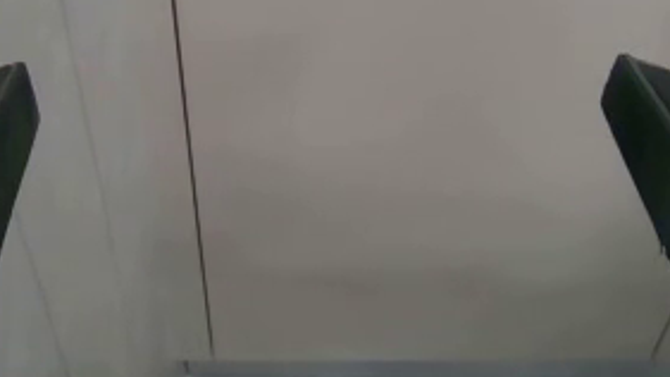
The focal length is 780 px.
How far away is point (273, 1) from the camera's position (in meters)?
0.437

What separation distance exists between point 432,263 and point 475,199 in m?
0.073

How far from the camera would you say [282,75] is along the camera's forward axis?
476 millimetres

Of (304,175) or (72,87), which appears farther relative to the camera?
(304,175)

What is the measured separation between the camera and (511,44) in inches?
19.00

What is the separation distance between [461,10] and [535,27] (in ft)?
0.163

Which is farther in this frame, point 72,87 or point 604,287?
point 604,287

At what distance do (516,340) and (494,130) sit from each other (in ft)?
0.812

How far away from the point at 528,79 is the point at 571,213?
0.141 meters

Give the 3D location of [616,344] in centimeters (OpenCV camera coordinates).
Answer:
(24.6, 13.5, 72.0)

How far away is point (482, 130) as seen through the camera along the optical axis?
1.736 feet

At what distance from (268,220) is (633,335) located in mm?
354

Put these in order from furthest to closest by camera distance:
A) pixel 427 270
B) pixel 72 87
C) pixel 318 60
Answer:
1. pixel 427 270
2. pixel 318 60
3. pixel 72 87

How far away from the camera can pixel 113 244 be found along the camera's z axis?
1.467 ft

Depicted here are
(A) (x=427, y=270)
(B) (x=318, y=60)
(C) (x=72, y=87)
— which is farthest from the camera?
(A) (x=427, y=270)

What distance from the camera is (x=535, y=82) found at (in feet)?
1.662

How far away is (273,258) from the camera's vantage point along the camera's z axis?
1.964 ft

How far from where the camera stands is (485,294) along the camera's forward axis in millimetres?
655

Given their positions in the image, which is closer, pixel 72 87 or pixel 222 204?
pixel 72 87

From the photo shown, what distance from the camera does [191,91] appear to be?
476 millimetres

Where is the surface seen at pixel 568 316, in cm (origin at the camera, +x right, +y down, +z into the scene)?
(19.6, 10.6, 68.8)

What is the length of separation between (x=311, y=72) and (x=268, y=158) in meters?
0.077

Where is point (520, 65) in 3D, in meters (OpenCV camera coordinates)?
(0.116, -0.078, 0.496)
